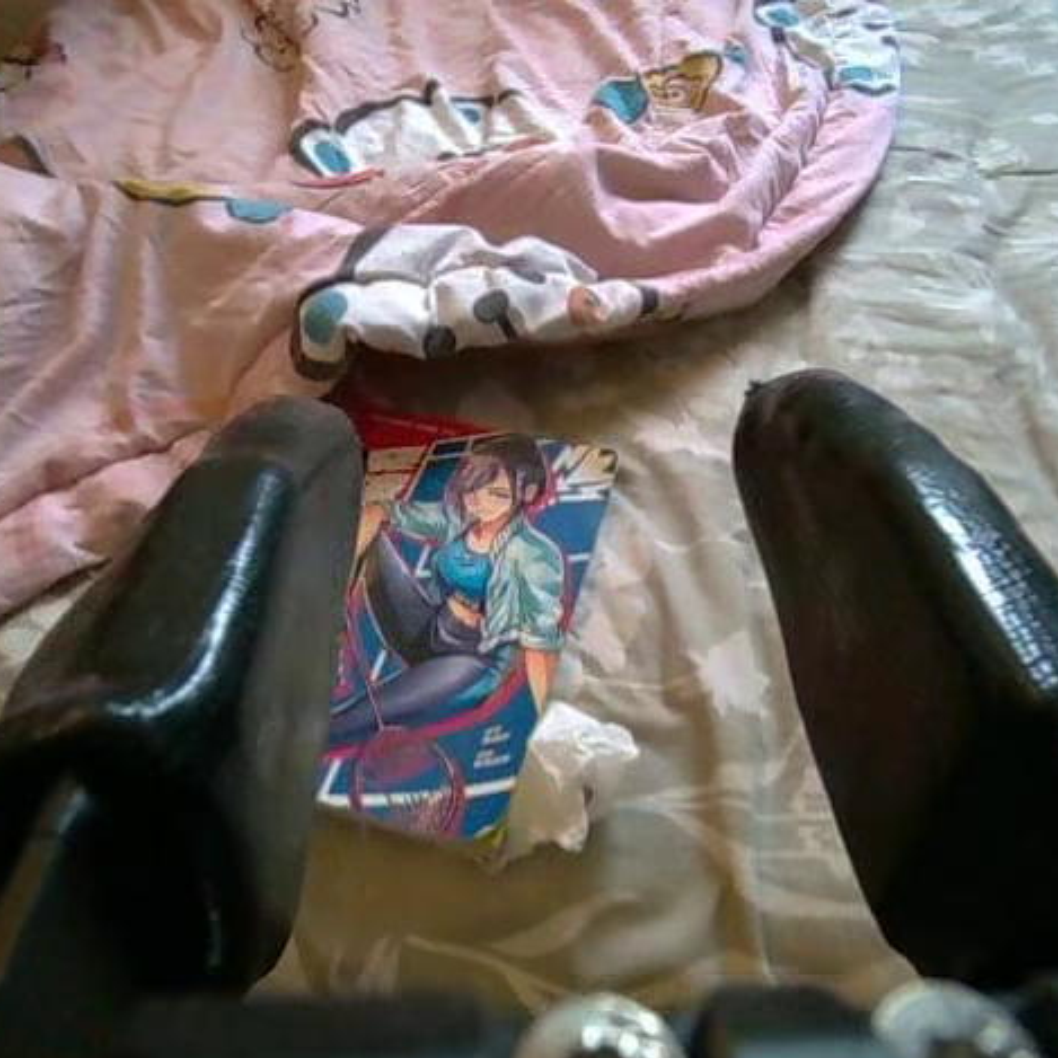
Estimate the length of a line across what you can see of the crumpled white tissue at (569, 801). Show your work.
True size ≈ 3.2 cm
Edges: (519, 781), (601, 814)
Size in the image = √((601 − 519)² + (814 − 781)²) = 88 px
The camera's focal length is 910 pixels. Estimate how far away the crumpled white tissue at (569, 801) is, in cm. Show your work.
Depth = focal length × true size ÷ size in the image = 910 × 3.2 ÷ 88 = 33.1 cm
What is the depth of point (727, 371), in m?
0.501
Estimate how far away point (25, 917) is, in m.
0.052
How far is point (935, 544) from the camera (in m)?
0.064
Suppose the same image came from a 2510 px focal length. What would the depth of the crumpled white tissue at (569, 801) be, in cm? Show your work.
Depth = focal length × true size ÷ size in the image = 2510 × 3.2 ÷ 88 = 91.3 cm
